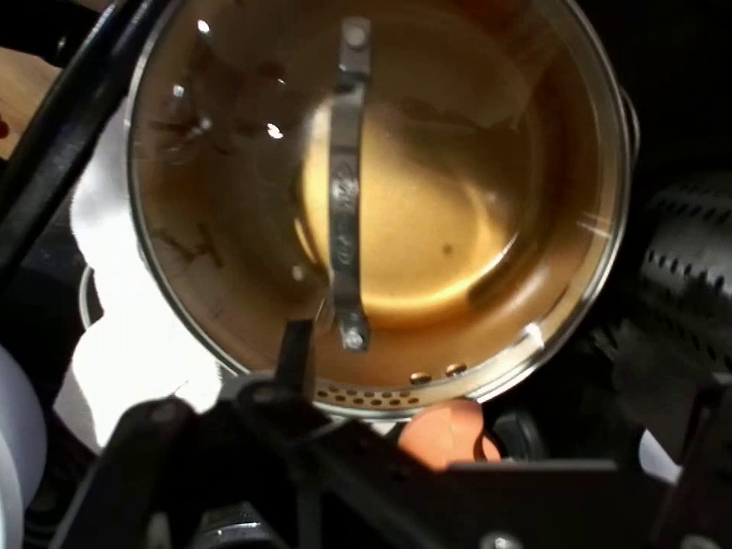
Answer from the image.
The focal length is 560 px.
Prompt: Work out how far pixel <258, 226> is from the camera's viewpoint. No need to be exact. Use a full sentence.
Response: The distance between the lens and pixel <258, 226> is 36 cm.

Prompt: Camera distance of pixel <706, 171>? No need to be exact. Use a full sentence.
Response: From the viewpoint of this photo, pixel <706, 171> is 35 cm away.

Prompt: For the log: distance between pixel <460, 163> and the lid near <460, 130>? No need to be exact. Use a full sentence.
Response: The real-world distance between pixel <460, 163> and the lid near <460, 130> is approximately 2 cm.

